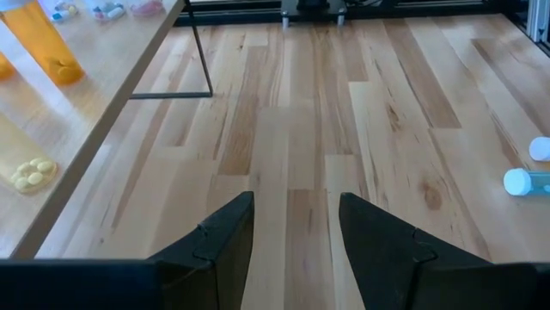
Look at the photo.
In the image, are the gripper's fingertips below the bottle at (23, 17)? Yes.
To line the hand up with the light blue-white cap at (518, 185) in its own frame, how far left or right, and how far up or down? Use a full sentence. Aligning the claw with the light blue-white cap at (518, 185) in the gripper's frame takes 23.1 centimetres right and 6.5 centimetres down.
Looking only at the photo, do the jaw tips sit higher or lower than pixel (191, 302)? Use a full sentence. The jaw tips are higher in the photo.
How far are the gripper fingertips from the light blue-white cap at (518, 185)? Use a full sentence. From the fingertips, the distance to the light blue-white cap at (518, 185) comes to 28.5 centimetres.
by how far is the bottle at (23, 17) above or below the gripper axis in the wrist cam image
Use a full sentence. The gripper's vertical error to the bottle at (23, 17), expressed in its own frame, is 7.8 centimetres up.
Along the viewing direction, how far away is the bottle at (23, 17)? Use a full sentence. The bottle at (23, 17) has a depth from the camera of 17.1 centimetres.
